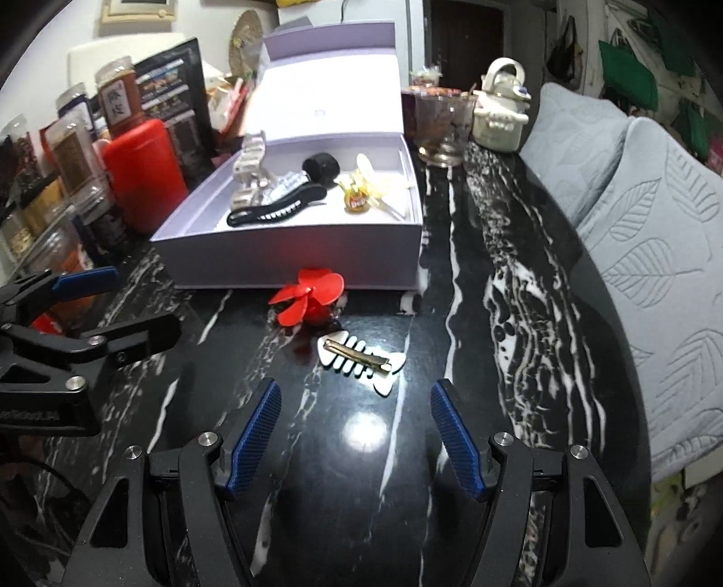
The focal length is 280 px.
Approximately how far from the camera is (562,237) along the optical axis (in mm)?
251

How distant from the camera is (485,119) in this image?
0.375 metres

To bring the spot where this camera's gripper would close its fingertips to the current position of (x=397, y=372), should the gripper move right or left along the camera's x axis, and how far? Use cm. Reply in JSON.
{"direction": "right", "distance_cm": 2.5}

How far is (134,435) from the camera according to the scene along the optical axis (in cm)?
13.9

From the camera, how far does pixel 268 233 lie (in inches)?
7.03

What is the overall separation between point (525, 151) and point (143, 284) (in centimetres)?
98.1

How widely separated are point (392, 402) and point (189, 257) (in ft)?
0.628

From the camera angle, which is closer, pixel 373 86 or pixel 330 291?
pixel 330 291

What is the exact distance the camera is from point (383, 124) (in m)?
0.304

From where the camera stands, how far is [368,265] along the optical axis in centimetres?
19.4

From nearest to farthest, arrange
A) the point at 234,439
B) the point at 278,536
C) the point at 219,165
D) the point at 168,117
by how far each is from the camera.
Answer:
the point at 234,439, the point at 278,536, the point at 168,117, the point at 219,165

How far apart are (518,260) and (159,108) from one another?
0.529 meters

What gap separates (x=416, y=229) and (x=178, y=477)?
0.574 feet

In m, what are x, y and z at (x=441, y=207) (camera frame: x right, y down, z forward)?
(0.095, -0.113, 0.286)

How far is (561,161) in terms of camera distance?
19.25 inches

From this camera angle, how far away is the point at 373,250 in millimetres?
184

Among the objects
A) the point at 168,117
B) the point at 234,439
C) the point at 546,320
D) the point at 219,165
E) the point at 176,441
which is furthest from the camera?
the point at 219,165

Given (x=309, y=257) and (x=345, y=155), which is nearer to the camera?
(x=309, y=257)

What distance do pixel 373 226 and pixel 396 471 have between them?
14.4 cm

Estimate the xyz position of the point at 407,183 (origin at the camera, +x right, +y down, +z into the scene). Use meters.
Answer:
(0.049, -0.118, 0.242)

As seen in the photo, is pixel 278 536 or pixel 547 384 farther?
pixel 547 384

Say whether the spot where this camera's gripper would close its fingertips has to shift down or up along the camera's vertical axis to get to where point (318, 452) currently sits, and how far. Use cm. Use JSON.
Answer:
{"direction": "down", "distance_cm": 4.3}

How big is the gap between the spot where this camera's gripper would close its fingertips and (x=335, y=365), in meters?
0.043

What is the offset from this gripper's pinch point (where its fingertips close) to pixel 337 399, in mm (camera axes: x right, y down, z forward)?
(-12, 17, 29)

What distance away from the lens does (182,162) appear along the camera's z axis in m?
0.337

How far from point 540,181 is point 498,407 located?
0.403m

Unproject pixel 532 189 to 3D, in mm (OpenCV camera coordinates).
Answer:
(264, -177, 326)
